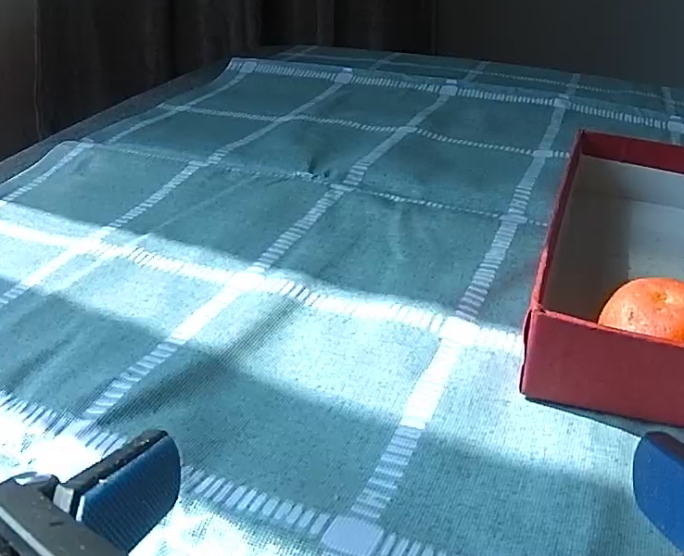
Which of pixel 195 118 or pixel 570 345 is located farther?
pixel 195 118

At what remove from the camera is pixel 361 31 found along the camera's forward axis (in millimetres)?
1216

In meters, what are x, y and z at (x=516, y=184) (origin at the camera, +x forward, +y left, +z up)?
(0.370, -0.096, 0.051)

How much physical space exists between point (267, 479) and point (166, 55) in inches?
31.87

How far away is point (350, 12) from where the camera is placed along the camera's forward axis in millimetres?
1188

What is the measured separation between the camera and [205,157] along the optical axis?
410 millimetres

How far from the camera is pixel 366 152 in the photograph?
411 mm

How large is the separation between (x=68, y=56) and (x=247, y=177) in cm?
57.4

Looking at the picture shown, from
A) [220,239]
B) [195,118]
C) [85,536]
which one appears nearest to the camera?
[85,536]

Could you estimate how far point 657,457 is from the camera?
12.3cm

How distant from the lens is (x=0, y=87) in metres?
0.726

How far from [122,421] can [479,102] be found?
1.291ft

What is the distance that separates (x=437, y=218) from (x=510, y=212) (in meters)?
0.039

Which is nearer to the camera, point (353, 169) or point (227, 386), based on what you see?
point (227, 386)

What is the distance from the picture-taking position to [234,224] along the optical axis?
330 mm

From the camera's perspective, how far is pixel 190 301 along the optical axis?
0.270 meters

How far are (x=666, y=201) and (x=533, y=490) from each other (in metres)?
0.224

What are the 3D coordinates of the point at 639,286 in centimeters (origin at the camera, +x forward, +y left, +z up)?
(21.3, -9.8, -0.3)

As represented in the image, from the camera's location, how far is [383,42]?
1253 mm

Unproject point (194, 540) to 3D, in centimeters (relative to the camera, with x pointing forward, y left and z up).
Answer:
(16.8, 3.9, -6.8)

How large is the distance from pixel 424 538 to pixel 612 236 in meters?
0.200

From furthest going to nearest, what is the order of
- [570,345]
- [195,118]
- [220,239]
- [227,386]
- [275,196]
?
[195,118]
[275,196]
[220,239]
[227,386]
[570,345]

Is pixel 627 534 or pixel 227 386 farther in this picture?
pixel 227 386
